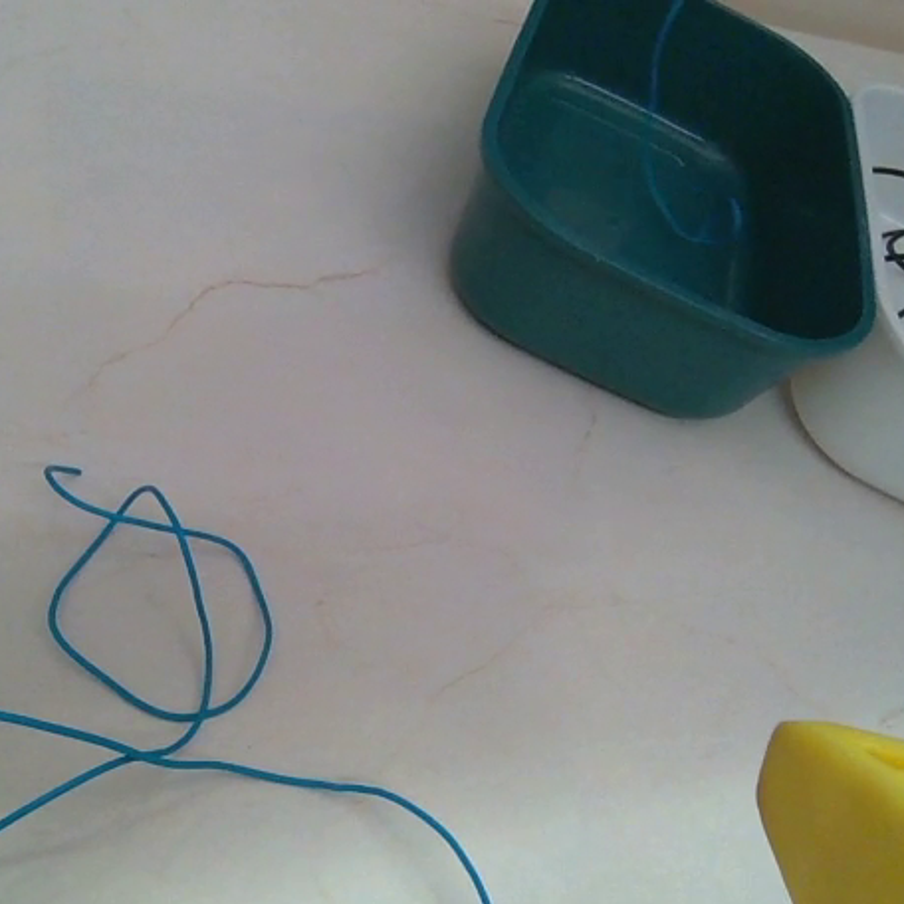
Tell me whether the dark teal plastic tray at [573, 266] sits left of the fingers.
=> no
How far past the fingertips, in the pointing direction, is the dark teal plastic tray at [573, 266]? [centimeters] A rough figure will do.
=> 20
